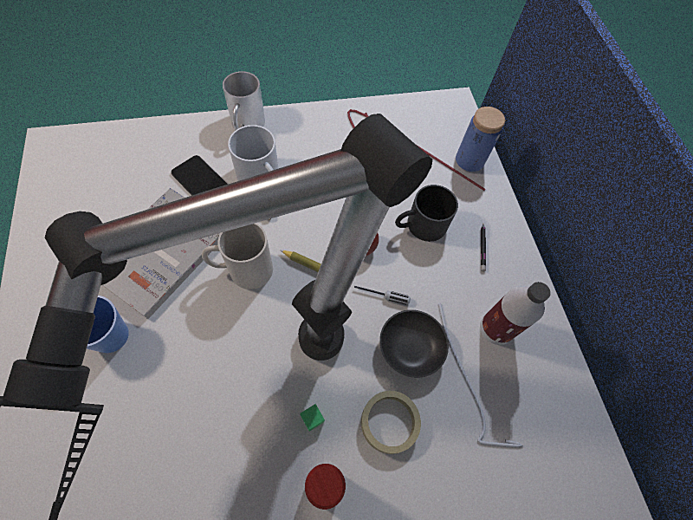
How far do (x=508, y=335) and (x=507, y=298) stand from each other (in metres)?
0.086

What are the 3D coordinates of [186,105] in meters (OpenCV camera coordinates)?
(-0.663, -0.642, 1.822)

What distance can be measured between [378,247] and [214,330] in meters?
0.348

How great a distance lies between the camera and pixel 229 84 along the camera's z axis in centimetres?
93.7

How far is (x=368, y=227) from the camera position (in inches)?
18.47

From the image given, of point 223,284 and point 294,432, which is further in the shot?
point 223,284

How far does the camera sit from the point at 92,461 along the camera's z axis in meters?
0.680

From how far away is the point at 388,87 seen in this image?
1.933 m

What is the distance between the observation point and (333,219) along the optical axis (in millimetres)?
901

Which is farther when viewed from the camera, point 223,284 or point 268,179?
point 223,284

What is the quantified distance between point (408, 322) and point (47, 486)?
624mm

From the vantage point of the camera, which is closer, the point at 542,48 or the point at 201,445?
the point at 201,445

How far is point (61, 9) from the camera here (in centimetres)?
204.2

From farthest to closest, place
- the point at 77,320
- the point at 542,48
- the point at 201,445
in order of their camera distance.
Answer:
the point at 542,48 > the point at 201,445 > the point at 77,320

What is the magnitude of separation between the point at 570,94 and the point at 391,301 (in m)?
0.516

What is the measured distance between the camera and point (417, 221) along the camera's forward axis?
850mm

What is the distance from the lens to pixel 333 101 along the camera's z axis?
1.048 meters

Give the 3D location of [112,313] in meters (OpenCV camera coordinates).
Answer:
(-0.402, 0.091, 0.752)

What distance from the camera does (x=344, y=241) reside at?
0.493 metres

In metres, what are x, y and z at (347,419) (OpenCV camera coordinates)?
(0.002, 0.265, 0.729)

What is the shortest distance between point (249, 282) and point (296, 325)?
115 mm

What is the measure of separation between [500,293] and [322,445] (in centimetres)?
43.3

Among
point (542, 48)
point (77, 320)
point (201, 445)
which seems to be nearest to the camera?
point (77, 320)
